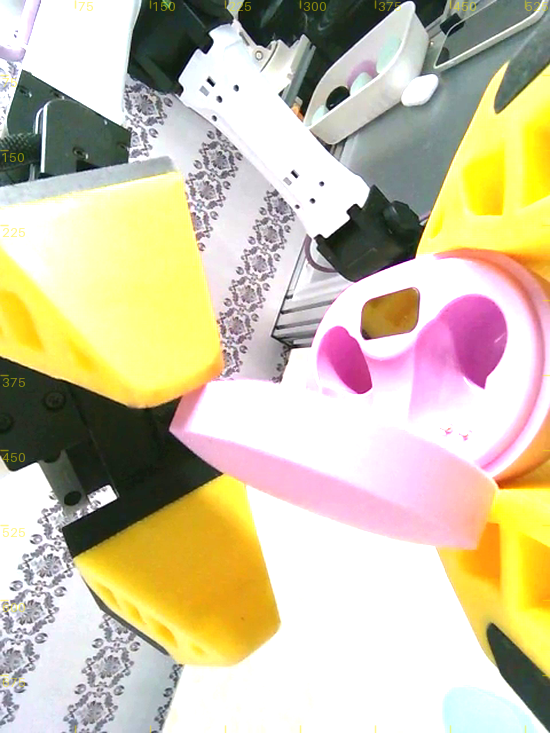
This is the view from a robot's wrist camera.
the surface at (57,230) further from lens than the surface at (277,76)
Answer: No.
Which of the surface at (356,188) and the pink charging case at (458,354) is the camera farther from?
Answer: The surface at (356,188).
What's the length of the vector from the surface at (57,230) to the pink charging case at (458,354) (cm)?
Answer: ~6.8 centimeters.
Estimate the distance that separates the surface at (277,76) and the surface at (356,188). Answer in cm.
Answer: ~104.0 centimeters.
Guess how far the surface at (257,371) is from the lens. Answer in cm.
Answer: ~76.6 centimeters.
